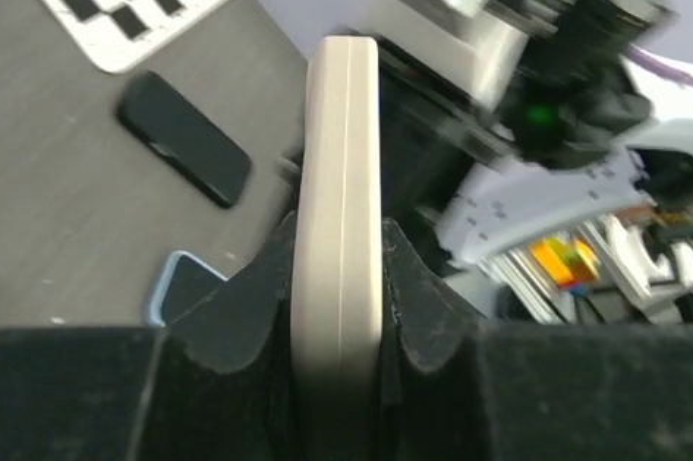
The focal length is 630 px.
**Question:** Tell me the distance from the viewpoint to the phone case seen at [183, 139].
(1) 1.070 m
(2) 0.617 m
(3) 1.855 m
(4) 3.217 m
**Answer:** 2

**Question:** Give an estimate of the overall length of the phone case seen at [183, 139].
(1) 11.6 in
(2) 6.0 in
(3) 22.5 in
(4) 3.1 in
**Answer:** 2

